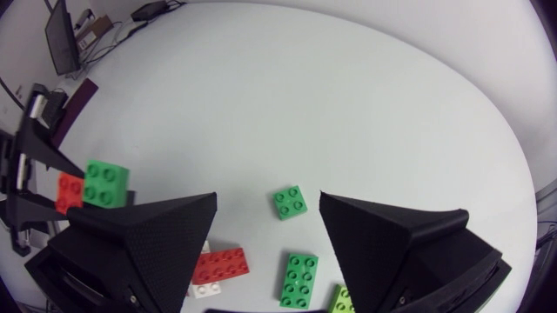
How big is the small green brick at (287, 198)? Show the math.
True size ≈ 3.2 cm
Edge pixels: (284, 189), (294, 216)
Size in pixels = √((294 - 284)² + (216 - 189)²) = 29 px
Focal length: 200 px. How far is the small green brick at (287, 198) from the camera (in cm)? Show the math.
Distance = focal length × true size / size in pixels = 200 × 3.2 / 29 = 22.1 cm
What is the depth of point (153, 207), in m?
0.07
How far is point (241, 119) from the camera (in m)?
0.30
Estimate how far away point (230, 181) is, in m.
0.25
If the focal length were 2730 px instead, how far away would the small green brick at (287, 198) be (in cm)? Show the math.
Distance = focal length × true size / size in pixels = 2730 × 3.2 / 29 = 301.2 cm
